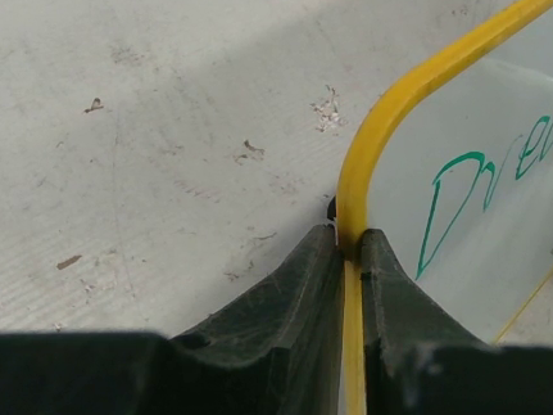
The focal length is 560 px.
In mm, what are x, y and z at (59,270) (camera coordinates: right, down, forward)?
(-112, 33, 317)

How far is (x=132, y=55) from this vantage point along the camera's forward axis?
358mm

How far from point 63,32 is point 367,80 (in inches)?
8.11

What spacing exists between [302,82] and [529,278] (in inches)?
8.07

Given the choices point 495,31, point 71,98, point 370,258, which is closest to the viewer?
point 370,258

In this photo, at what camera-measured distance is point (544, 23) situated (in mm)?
155

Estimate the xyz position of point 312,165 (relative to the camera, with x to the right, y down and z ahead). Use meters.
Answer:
(0.026, -0.029, 0.382)

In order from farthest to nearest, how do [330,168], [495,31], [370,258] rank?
[330,168], [495,31], [370,258]

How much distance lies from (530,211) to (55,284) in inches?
9.72

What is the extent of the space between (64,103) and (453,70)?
0.27 metres

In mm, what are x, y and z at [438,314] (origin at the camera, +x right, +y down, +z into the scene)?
(25, 17, 85)

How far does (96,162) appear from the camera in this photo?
0.34 metres

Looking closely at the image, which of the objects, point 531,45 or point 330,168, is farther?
point 330,168

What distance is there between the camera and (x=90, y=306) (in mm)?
317

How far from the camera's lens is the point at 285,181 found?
37.2 centimetres

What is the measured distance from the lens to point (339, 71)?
0.41 meters

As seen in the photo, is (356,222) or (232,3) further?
(232,3)

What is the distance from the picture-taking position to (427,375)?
0.106 feet

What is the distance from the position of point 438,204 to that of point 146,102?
23.6 cm

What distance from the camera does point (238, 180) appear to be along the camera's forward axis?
0.36 m

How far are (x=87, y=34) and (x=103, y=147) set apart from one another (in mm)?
72

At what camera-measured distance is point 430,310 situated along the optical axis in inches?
3.42

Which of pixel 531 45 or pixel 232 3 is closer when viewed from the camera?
pixel 531 45
